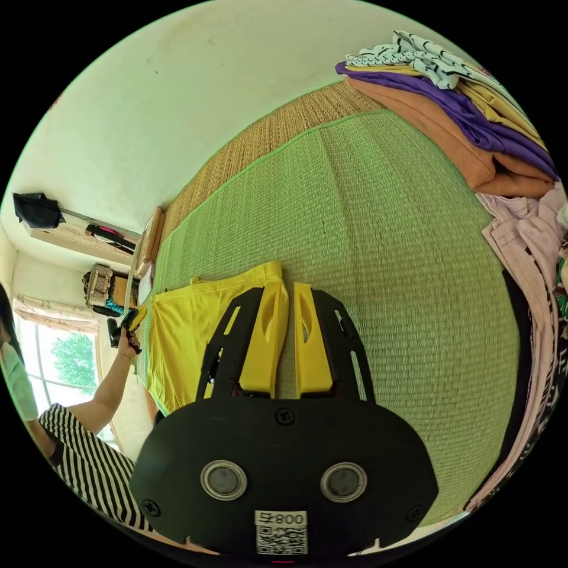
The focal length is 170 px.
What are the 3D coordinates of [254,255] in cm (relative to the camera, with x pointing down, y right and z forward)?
(-6.9, -7.0, 34.0)

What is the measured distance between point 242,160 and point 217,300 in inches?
18.66

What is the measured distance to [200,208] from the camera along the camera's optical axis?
0.558 metres

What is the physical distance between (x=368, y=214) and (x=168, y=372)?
73.4 cm

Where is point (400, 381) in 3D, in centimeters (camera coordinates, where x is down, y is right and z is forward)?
(11.5, 13.9, 15.7)

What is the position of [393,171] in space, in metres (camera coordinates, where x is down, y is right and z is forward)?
(-0.188, 0.171, 0.195)

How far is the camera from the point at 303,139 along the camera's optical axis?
31.1 centimetres

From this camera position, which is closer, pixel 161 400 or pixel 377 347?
pixel 377 347

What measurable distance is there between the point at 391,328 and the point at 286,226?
0.806 ft

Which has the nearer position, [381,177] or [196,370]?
[381,177]

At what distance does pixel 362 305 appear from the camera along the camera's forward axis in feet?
0.657

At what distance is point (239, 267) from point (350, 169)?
301mm

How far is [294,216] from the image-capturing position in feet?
0.962

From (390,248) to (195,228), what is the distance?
0.621 meters

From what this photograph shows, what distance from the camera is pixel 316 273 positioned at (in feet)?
0.813

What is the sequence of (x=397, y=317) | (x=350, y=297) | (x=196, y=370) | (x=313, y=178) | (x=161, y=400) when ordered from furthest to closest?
(x=161, y=400)
(x=196, y=370)
(x=313, y=178)
(x=350, y=297)
(x=397, y=317)

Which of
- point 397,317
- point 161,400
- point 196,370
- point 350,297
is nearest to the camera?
point 397,317

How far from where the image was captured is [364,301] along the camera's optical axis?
20.0cm

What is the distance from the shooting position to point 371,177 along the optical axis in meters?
0.217

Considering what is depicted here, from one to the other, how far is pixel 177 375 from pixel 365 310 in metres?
0.602

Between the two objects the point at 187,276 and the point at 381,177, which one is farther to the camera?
the point at 187,276

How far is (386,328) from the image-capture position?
18.1 centimetres

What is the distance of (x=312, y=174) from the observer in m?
0.280
